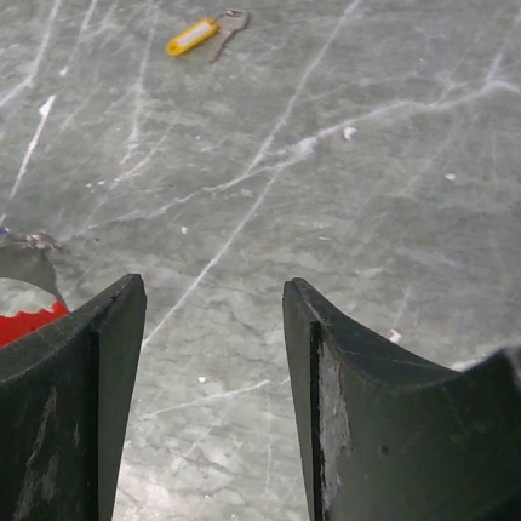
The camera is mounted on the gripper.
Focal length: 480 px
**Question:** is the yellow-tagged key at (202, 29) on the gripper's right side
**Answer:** No.

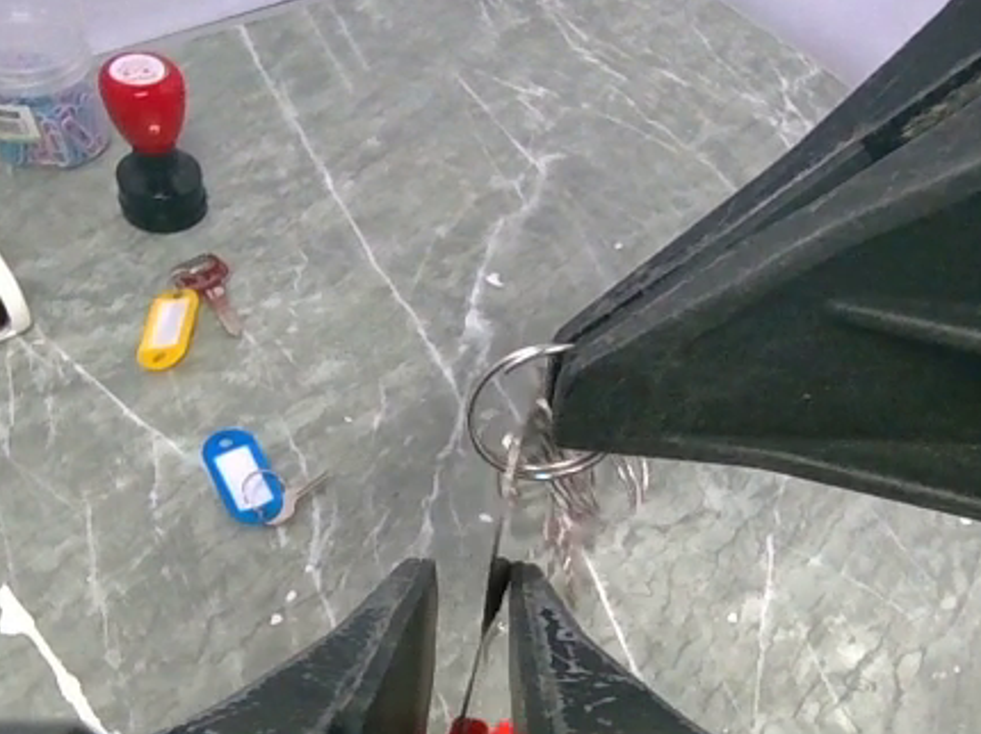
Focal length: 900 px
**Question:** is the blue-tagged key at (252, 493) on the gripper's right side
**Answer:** No.

